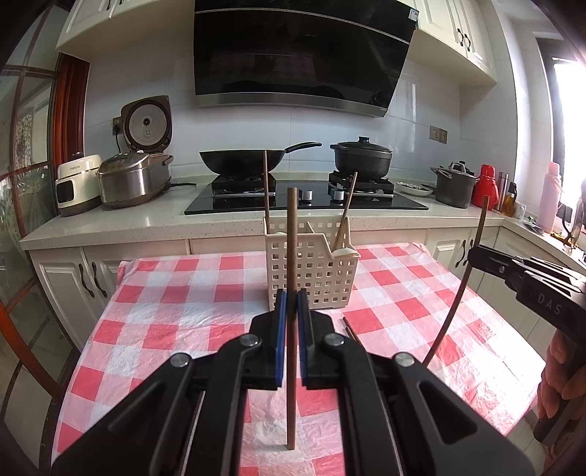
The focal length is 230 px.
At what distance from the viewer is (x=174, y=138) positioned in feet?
2.941

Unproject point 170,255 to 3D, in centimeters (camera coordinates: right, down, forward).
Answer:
(-31.8, 3.7, 53.4)

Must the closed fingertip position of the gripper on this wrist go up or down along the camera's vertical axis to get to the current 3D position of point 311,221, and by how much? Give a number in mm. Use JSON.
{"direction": "up", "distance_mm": 69}

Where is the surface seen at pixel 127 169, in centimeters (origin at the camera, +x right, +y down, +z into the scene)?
(-54.5, -23.7, 57.5)

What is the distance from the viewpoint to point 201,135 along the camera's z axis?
36.30 inches

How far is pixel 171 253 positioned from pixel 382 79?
3.578ft

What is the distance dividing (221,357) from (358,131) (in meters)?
1.222

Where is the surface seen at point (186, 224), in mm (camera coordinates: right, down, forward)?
(-250, -40, 495)

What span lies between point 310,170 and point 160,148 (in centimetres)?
73.6

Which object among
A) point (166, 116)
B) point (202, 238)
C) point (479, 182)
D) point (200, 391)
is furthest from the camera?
point (479, 182)

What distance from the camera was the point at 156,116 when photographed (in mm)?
741

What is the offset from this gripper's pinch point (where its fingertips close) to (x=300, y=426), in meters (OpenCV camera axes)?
(0.009, 0.172, 0.060)

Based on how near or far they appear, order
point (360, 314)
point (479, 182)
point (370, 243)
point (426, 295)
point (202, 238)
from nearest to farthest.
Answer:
point (360, 314) → point (426, 295) → point (202, 238) → point (370, 243) → point (479, 182)

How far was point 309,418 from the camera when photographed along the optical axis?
0.200 m

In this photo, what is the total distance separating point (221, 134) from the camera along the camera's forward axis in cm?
94.1

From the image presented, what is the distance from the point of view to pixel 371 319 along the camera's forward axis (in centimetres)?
35.7

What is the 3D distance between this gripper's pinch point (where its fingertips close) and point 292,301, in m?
0.020

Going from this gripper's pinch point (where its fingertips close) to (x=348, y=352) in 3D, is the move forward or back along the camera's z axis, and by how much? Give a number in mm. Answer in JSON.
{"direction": "back", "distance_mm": 64}

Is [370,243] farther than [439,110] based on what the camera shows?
No

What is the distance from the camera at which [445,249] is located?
29.19 inches

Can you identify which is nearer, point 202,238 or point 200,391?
point 200,391

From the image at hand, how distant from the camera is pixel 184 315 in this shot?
0.348 metres

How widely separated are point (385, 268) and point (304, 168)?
737 millimetres

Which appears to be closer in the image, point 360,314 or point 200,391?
point 200,391

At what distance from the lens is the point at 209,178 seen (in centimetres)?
99.8

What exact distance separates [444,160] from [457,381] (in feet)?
4.861

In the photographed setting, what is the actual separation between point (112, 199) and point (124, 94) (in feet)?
2.130
